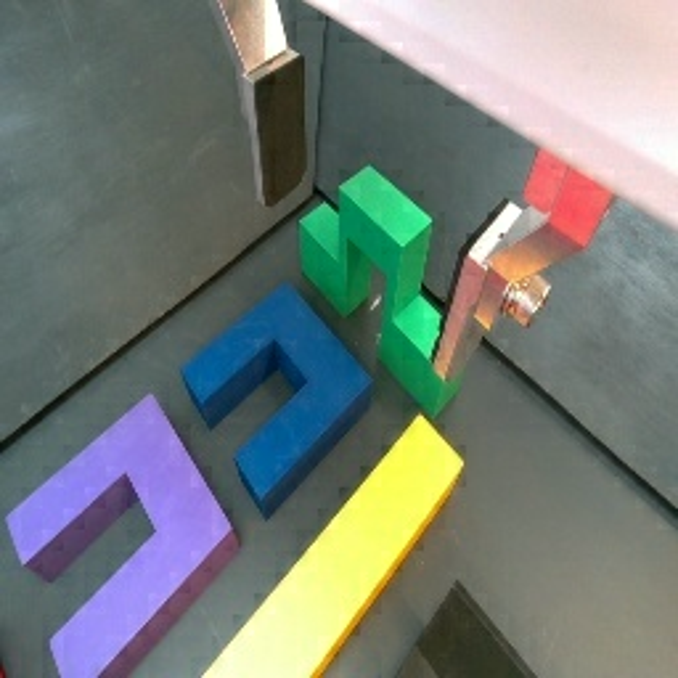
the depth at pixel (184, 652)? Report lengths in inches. 9.6
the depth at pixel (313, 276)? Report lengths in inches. 14.7
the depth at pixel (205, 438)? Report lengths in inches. 12.2
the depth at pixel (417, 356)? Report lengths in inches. 11.8
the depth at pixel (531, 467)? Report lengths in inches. 11.8
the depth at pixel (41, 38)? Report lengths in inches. 11.6
